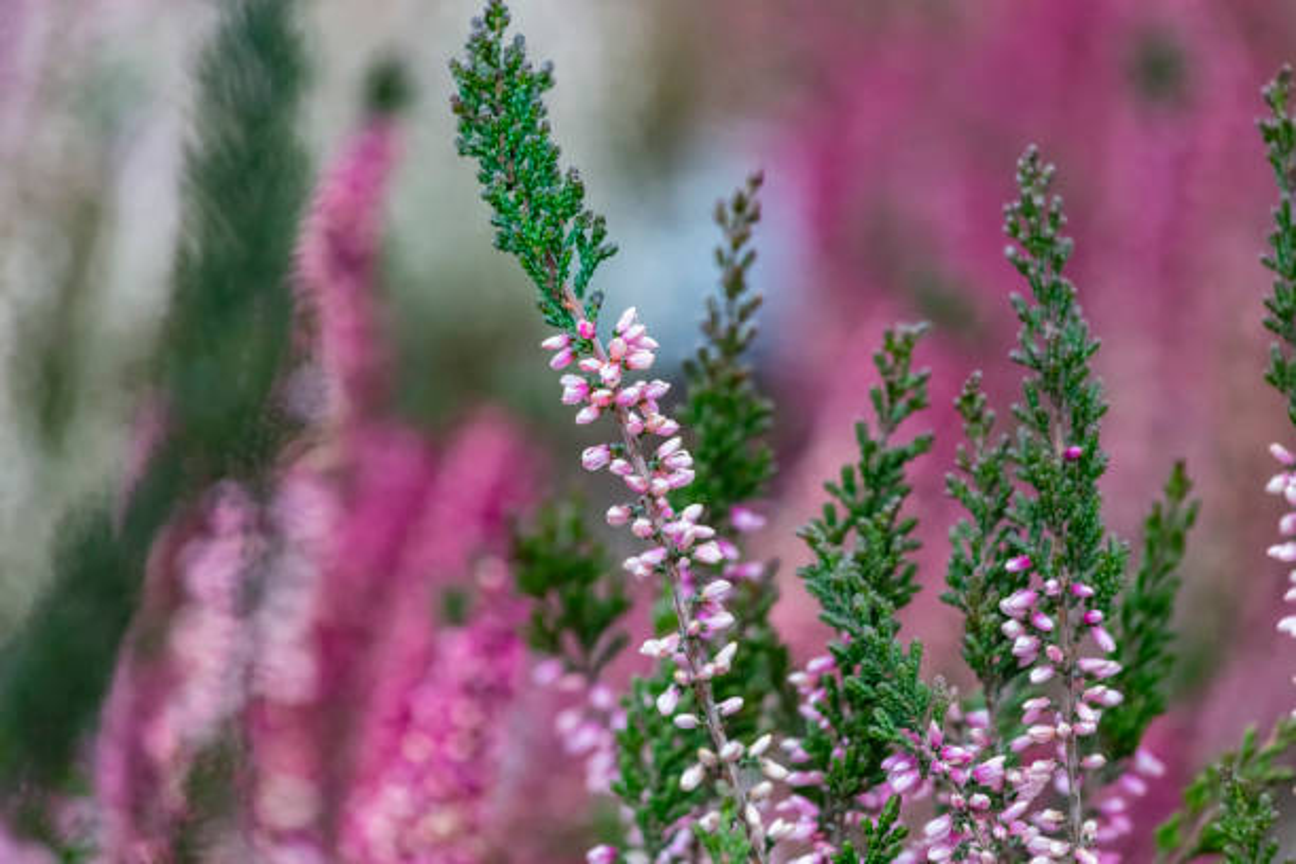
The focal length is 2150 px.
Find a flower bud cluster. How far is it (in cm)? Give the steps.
Position in the image: (1057, 714)
Opposite edges: (1053, 858), (1059, 579)
Size in the image = √((1059 - 1053)² + (858 - 579)²) = 279 px
True size ≈ 3.5 cm
Depth = focal length × true size / size in the image = 2150 × 3.5 / 279 = 27.0 cm
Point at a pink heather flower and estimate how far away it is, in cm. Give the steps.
Position in the image: (668, 534)
Opposite edges: (570, 297), (761, 860)
Size in the image = √((761 - 570)² + (860 - 297)²) = 595 px
True size ≈ 7.2 cm
Depth = focal length × true size / size in the image = 2150 × 7.2 / 595 = 26.0 cm
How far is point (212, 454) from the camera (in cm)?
28.6
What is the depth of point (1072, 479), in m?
0.268
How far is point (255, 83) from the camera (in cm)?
28.7
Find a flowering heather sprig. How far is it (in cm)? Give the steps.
Position in the image: (1057, 517)
Opposite edges: (1032, 149), (1083, 860)
Size in the image = √((1083 - 1032)² + (860 - 149)²) = 713 px
True size ≈ 8.9 cm
Depth = focal length × true size / size in the image = 2150 × 8.9 / 713 = 26.8 cm
